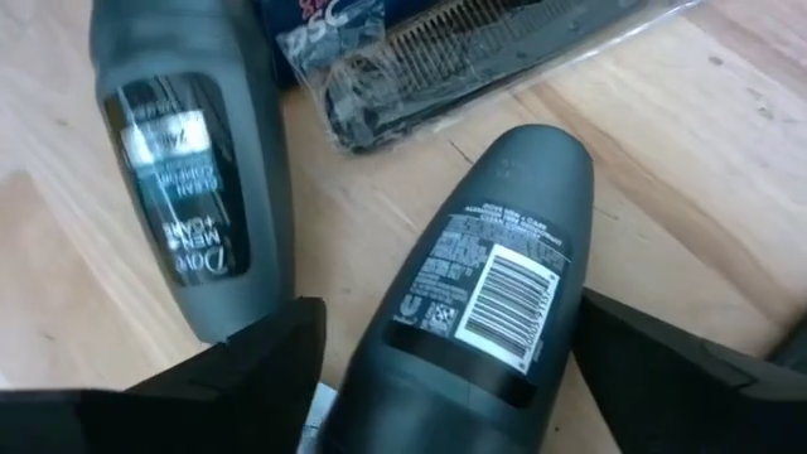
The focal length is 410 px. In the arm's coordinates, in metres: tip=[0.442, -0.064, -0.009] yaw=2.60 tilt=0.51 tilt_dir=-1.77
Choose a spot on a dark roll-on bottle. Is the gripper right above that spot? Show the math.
Dark roll-on bottle: at (458, 363)
Where the gripper would land: (444, 302)
Gap right in the image ≈ 0.007 m
Gap up in the image ≈ -0.009 m
Image right, in the arm's axes = (cos(yaw), sin(yaw)) = (cos(2.60), sin(2.60)) = (-0.857, 0.516)
Image up, in the arm's axes = (-sin(yaw), cos(yaw)) = (-0.516, -0.857)
Move = gap right · image right + gap up · image up = 0.007 · (-0.857, 0.516) + (-0.009) · (-0.516, -0.857) = (-0.001, 0.011) m
Target = tip + move = (0.442, -0.064) + (-0.001, 0.011) = (0.441, -0.053) m
Length of the move = √((-0.001)² + 0.011²) = 0.011 m
Lined up (within 0.02 m)? 0.011 < 0.02, so yes
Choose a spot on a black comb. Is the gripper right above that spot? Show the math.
Black comb: at (477, 39)
Where the gripper would land: (444, 302)
Gap right in the image ≈ 0.011 m
Gap up in the image ≈ 0.067 m
Image right, in the arm's axes = (cos(yaw), sin(yaw)) = (cos(2.60), sin(2.60)) = (-0.857, 0.516)
Image up, in the arm's axes = (-sin(yaw), cos(yaw)) = (-0.516, -0.857)
Move = gap right · image right + gap up · image up = 0.011 · (-0.857, 0.516) + 0.067 · (-0.516, -0.857) = (-0.044, -0.052) m
Target = tip + move = (0.442, -0.064) + (-0.044, -0.052) = (0.398, -0.116) m
Length of the move = √((-0.044)² + (-0.052)²) = 0.068 m
Lined up (within 0.02 m)? 0.068 ≥ 0.02, so no
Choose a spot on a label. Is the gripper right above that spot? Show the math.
Label: at (167, 114)
Where the gripper would land: (444, 302)
Gap right in the image ≈ -0.053 m
Gap up in the image ≈ 0.040 m
Image right, in the arm's axes = (cos(yaw), sin(yaw)) = (cos(2.60), sin(2.60)) = (-0.857, 0.516)
Image up, in the arm's axes = (-sin(yaw), cos(yaw)) = (-0.516, -0.857)
Move = gap right · image right + gap up · image up = -0.053 · (-0.857, 0.516) + 0.040 · (-0.516, -0.857) = (0.025, -0.062) m
Target = tip + move = (0.442, -0.064) + (0.025, -0.062) = (0.467, -0.126) m
Length of the move = √(0.025² + (-0.062)²) = 0.067 m
Lined up (within 0.02 m)? 0.067 ≥ 0.02, so no
